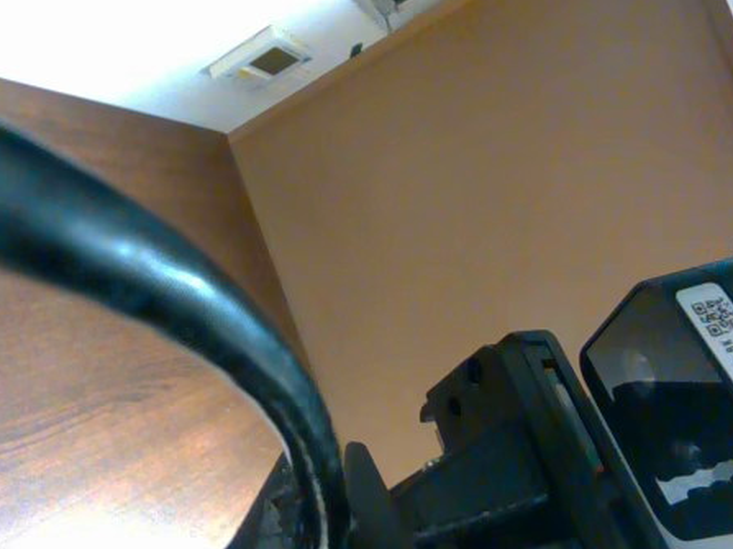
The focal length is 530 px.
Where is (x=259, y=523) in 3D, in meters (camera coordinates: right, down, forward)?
(-0.013, 0.030, 0.064)

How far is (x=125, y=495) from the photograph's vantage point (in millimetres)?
571

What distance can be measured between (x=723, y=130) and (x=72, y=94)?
897mm

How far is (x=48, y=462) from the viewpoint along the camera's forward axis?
1.665 feet

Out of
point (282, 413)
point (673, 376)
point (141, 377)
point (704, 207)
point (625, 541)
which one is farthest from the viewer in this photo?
point (704, 207)

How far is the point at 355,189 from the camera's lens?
978 mm

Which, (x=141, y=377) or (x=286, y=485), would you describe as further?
(x=141, y=377)

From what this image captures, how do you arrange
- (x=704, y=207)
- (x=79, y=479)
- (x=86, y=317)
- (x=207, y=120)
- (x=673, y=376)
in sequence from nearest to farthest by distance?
(x=673, y=376) → (x=79, y=479) → (x=86, y=317) → (x=704, y=207) → (x=207, y=120)

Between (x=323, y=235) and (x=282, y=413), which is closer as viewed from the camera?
(x=282, y=413)

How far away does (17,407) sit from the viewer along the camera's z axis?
50.0 cm

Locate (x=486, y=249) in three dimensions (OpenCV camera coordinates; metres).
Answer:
(0.195, -0.040, 0.893)

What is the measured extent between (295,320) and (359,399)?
0.195 m

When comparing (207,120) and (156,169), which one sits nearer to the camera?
(156,169)

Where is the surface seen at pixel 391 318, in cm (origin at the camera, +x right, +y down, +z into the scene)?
(4.2, 8.0, 96.4)

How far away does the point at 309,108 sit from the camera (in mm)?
1007

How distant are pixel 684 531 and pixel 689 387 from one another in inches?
1.34

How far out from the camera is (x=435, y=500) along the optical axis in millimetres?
128

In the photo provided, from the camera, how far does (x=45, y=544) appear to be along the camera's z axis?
47.7 cm

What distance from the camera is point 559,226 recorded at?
84.8 centimetres

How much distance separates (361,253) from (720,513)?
34.88 inches

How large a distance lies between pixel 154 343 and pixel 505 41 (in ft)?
2.309

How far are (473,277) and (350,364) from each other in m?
0.282

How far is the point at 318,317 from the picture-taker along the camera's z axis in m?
1.018
